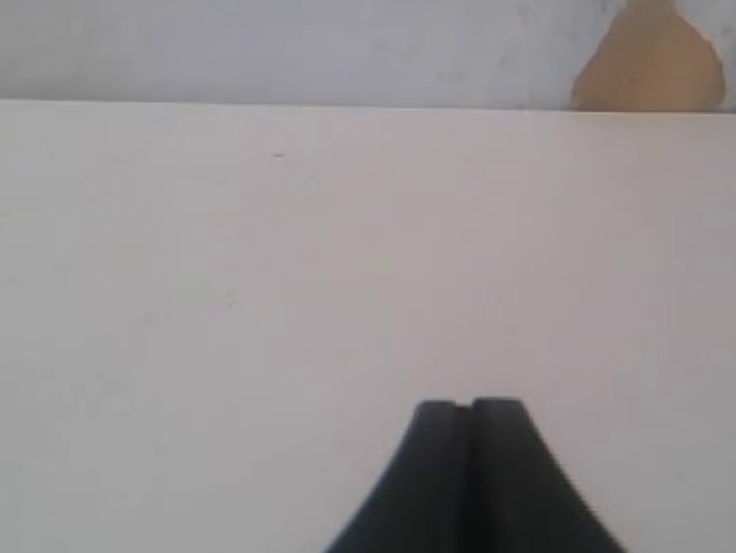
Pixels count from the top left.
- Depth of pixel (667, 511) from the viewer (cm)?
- 36.5 centimetres.
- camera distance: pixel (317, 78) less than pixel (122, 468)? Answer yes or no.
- No.
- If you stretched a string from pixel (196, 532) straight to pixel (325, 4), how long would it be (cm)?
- 43.5 centimetres.
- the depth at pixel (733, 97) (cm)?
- 66.3 centimetres.
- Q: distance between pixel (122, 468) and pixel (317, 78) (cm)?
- 40.4 centimetres.
